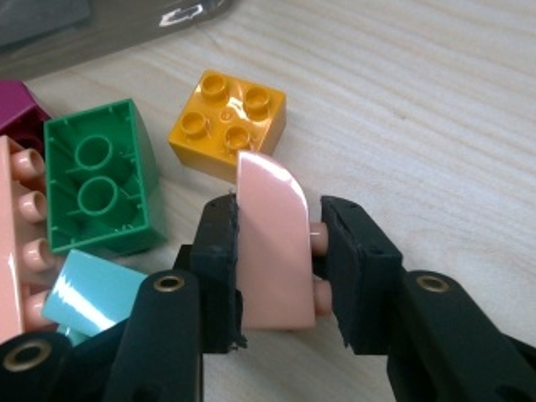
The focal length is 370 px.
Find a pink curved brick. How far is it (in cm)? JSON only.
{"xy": [273, 243], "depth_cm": 9.1}
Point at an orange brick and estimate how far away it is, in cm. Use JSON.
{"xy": [230, 121], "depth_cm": 12.4}
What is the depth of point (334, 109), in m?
0.143
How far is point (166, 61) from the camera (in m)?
0.159
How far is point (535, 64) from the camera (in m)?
0.141
